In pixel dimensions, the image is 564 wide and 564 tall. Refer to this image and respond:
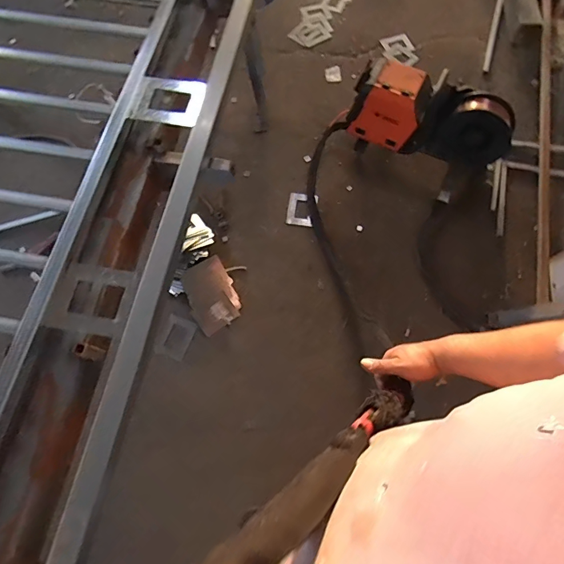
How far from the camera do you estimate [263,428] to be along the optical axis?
1.457 metres

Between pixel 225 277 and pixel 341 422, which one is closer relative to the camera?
pixel 341 422

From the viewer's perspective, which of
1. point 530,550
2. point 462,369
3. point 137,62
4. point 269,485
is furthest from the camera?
point 269,485

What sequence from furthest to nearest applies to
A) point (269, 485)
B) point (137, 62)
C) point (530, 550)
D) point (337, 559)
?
point (269, 485) → point (137, 62) → point (337, 559) → point (530, 550)

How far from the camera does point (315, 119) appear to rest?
176.9cm

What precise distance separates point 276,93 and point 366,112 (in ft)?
1.614

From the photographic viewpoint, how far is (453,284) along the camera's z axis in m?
1.514

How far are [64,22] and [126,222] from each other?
53.3cm

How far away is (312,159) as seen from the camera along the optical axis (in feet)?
5.514

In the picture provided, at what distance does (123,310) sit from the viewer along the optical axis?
0.734 meters

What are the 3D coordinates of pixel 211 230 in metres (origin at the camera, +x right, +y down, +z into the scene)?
(-0.276, -0.208, 1.616)

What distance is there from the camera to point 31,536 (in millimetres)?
693

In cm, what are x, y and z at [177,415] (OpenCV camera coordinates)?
(-35.8, 45.7, 146.5)

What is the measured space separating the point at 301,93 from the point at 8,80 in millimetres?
1267

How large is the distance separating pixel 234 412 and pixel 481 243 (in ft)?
3.755

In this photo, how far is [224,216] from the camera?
164.4cm

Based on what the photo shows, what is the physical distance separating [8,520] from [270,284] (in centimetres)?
101.4

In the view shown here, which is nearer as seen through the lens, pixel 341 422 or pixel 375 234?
pixel 341 422

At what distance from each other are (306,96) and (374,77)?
18.78 inches

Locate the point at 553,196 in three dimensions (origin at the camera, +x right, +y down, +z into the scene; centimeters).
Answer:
(110.6, -34.8, 155.1)

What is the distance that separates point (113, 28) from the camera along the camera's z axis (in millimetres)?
949

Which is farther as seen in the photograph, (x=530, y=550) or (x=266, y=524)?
(x=266, y=524)

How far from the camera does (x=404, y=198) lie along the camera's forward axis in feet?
5.214
